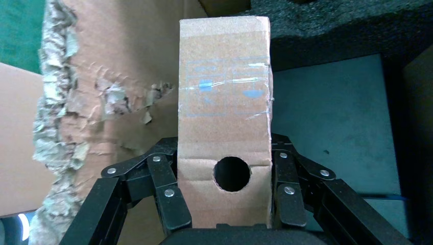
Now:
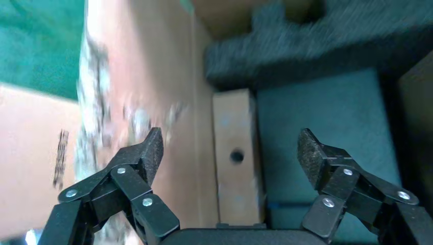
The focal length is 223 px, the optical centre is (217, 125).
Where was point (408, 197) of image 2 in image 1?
on the gripper
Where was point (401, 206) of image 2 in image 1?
on the gripper
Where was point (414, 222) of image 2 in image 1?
on the gripper
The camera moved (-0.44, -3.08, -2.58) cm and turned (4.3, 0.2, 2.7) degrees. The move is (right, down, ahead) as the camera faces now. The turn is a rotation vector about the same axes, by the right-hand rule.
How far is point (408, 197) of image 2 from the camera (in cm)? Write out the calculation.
Match in image 1: it moves with the camera, so can't triangulate
Estimated depth: about 9.1 cm
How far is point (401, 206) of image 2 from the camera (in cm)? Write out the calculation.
Match in image 1: it moves with the camera, so can't triangulate
Estimated depth: about 8.6 cm
